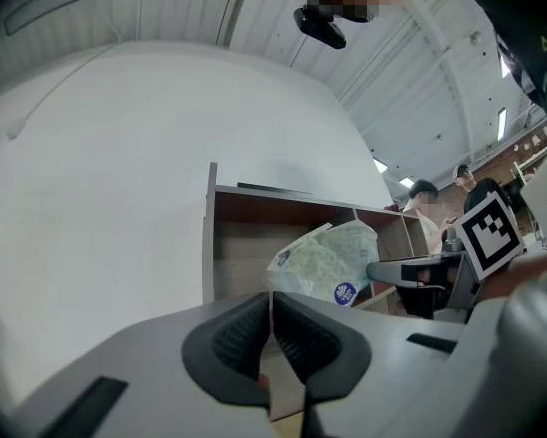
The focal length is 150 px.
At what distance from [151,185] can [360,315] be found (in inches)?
17.27

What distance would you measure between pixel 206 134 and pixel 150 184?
23.0 cm

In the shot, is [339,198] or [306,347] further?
[339,198]

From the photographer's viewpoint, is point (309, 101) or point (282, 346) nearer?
point (282, 346)

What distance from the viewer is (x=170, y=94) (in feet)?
1.387

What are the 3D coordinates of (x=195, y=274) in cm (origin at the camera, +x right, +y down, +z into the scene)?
(-16.6, 11.9, 28.9)

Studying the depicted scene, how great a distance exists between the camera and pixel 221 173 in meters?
0.385

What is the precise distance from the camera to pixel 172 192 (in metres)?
0.321

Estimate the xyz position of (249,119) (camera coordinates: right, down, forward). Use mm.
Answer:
(-91, -380, 511)

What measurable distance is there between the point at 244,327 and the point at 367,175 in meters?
0.869

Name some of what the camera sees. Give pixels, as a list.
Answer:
- pack (325, 264)

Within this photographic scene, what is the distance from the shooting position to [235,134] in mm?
457

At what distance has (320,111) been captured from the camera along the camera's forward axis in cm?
77.9

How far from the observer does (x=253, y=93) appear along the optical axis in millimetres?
601

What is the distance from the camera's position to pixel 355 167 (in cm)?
68.4

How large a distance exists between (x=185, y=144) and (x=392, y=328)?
0.522 meters

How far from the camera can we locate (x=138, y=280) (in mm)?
236

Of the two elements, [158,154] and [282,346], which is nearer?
[282,346]
